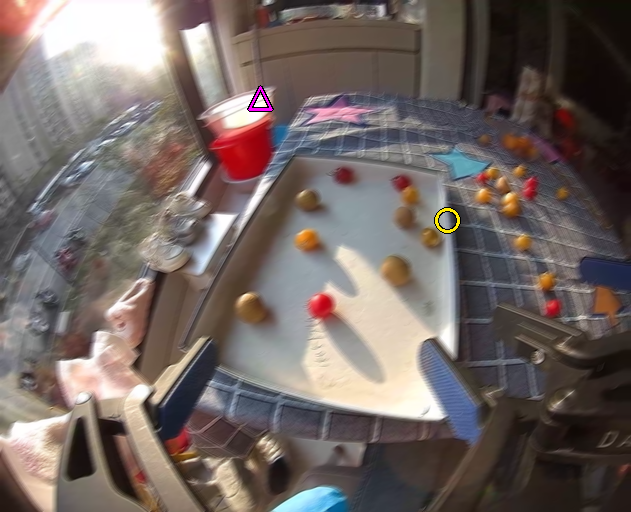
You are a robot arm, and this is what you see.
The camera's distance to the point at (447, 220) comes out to 23 centimeters.
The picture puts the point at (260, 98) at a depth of 88 centimeters.
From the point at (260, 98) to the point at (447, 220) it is 105 centimeters.
